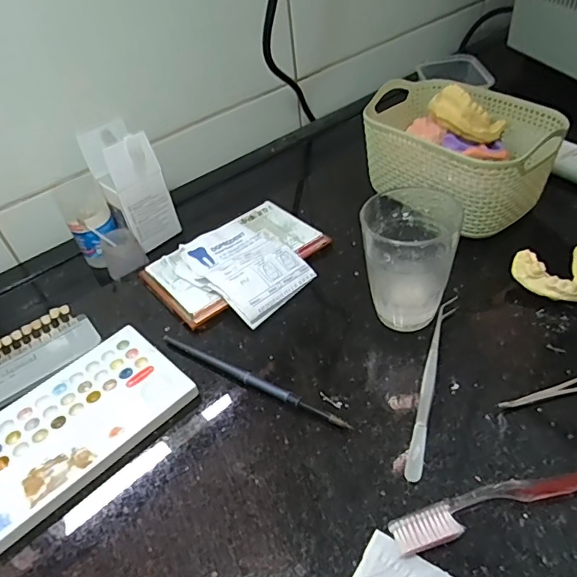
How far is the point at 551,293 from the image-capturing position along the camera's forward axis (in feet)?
1.221

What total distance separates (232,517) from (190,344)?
5.65 inches

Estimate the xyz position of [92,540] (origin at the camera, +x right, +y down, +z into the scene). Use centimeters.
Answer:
(-11.7, 15.1, 29.2)

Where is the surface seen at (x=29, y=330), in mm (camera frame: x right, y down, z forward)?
(-221, 36, 424)

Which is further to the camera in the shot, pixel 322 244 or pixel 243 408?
pixel 322 244

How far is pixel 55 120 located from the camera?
0.630 m

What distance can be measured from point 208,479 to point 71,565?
0.089m

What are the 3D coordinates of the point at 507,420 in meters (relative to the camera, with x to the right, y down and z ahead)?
(0.141, 0.085, 0.312)

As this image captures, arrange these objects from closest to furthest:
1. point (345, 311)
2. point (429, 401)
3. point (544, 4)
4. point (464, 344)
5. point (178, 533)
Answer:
1. point (178, 533)
2. point (429, 401)
3. point (464, 344)
4. point (345, 311)
5. point (544, 4)

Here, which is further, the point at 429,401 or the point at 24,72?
the point at 24,72

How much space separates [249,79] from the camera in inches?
24.53

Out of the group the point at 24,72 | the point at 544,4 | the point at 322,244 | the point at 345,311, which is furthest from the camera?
the point at 544,4

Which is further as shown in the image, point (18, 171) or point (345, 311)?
point (18, 171)

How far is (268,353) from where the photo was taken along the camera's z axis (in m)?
0.380

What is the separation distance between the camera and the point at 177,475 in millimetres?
314

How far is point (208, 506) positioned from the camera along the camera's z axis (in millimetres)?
295

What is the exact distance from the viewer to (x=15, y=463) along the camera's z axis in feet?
1.067

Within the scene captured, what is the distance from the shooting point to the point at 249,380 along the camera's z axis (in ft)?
1.167

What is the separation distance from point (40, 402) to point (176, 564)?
0.162m

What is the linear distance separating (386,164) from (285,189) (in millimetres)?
241

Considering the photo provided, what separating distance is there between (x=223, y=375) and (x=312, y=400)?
72 mm

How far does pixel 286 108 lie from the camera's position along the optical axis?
2.252ft

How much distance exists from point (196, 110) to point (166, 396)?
0.430m
